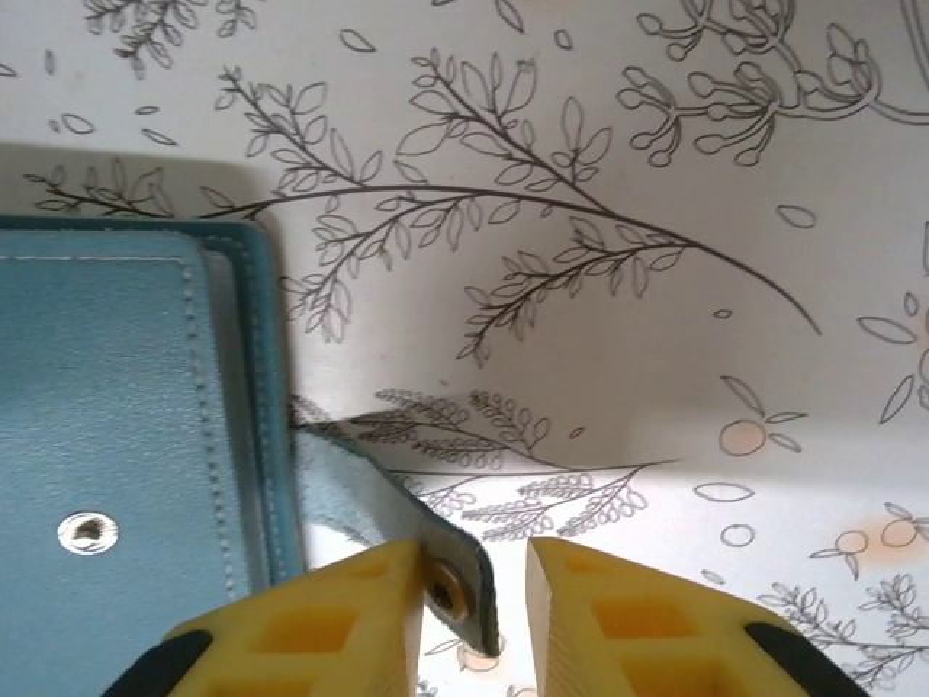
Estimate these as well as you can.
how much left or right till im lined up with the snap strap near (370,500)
From here, 2.0 cm left.
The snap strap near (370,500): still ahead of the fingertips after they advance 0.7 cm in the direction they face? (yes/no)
Yes.
